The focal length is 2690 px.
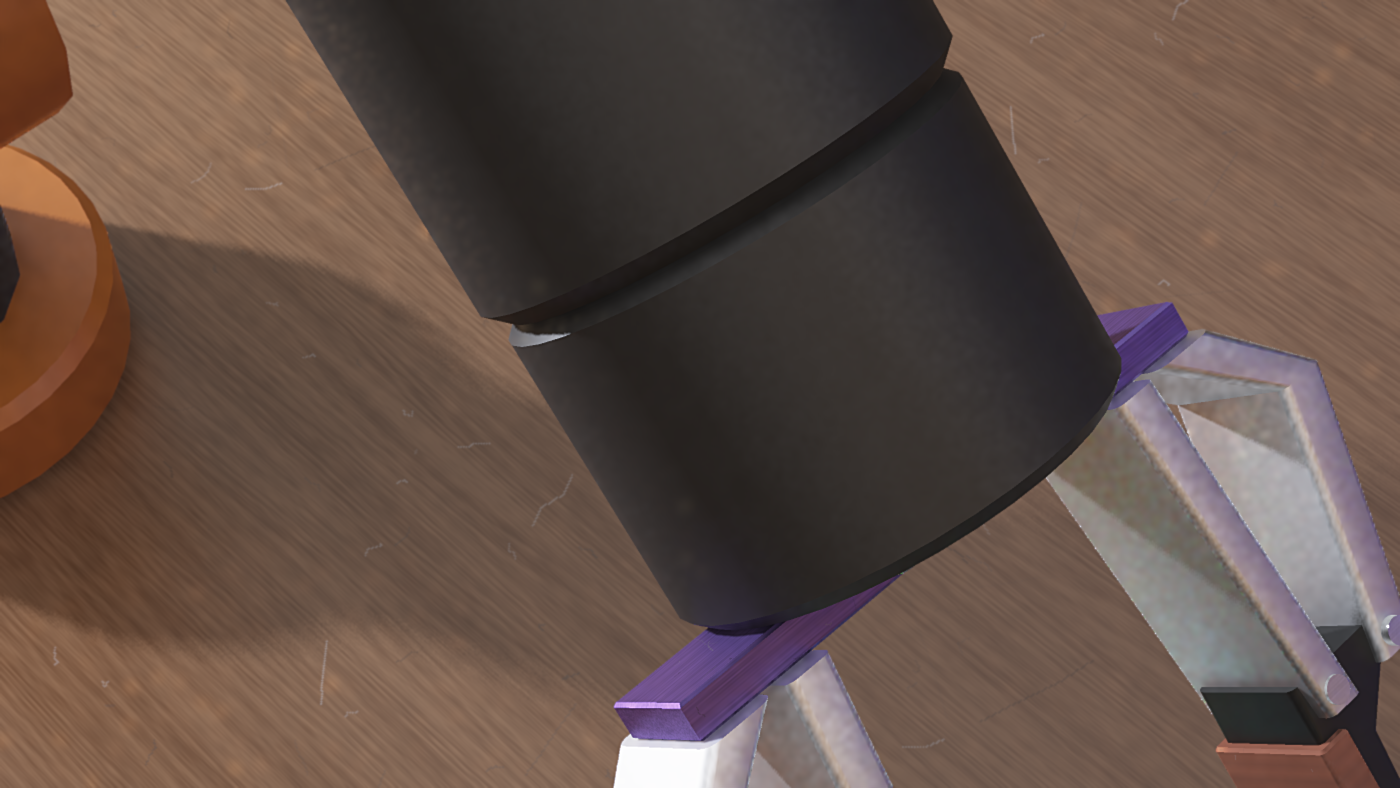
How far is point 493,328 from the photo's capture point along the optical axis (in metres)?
0.820

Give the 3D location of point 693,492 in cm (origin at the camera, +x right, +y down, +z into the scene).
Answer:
(-0.1, 1.3, 34.5)

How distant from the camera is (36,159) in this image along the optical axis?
82.1 cm

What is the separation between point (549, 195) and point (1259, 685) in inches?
5.49

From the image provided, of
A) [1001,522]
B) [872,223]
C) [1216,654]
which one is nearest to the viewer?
[872,223]

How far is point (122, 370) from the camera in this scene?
0.808 metres

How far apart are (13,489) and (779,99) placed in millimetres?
504

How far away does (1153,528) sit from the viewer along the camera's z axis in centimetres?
39.1

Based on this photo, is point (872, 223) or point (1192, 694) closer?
point (872, 223)

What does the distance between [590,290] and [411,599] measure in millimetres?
436

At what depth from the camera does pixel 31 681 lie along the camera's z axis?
748mm

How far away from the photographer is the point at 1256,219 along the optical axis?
2.754ft

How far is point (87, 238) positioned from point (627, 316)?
49.6cm

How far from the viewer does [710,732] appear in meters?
0.346

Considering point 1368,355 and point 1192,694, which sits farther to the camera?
point 1368,355

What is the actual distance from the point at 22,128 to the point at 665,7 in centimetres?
44.3

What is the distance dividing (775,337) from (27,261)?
507 millimetres

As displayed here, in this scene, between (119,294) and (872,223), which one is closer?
(872,223)

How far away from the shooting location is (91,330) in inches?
30.77

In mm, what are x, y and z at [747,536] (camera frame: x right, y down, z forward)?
(6, 18, 344)

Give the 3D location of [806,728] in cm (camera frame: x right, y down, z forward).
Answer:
(1.4, 4.3, 34.9)

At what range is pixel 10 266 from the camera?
2.568 feet

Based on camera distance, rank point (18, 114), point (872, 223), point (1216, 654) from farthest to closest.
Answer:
point (18, 114)
point (1216, 654)
point (872, 223)
